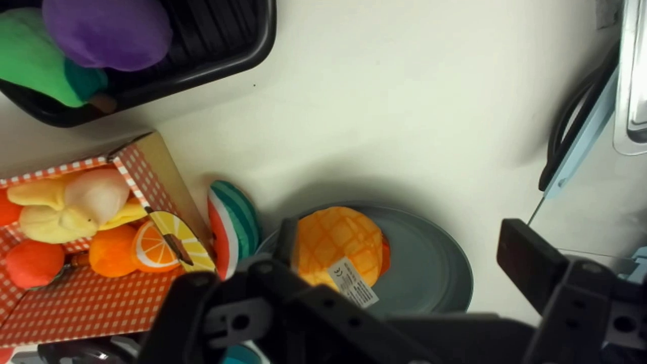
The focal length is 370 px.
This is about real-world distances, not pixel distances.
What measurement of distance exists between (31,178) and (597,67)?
46.4 cm

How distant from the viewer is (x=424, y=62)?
0.322m

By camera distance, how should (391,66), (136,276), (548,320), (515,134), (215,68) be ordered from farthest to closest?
(136,276)
(515,134)
(391,66)
(215,68)
(548,320)

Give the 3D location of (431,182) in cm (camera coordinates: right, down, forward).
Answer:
(11.0, -0.1, 38.6)

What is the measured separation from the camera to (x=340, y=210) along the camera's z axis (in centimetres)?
33.6

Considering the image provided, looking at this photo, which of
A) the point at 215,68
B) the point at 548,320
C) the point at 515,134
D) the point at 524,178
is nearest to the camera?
the point at 548,320

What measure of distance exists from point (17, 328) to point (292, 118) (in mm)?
371

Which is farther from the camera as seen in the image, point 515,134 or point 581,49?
point 515,134

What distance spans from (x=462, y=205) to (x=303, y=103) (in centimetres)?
20.2

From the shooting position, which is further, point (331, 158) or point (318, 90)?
point (331, 158)

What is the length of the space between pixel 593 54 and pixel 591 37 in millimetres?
15

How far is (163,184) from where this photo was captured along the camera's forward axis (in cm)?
33.0

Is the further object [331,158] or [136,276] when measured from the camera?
[136,276]

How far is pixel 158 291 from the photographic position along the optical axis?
38.6 cm

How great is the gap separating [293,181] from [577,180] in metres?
0.291

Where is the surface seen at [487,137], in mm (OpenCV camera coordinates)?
(156, -44, 357)

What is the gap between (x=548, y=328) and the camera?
0.269 feet

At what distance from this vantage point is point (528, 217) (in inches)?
16.01

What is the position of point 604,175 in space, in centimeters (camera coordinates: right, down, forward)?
(28.1, -0.8, 37.4)

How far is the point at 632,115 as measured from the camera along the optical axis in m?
0.278

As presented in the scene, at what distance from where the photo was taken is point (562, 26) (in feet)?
0.993

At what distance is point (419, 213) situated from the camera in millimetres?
408

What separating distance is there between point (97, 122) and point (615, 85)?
1.477 feet
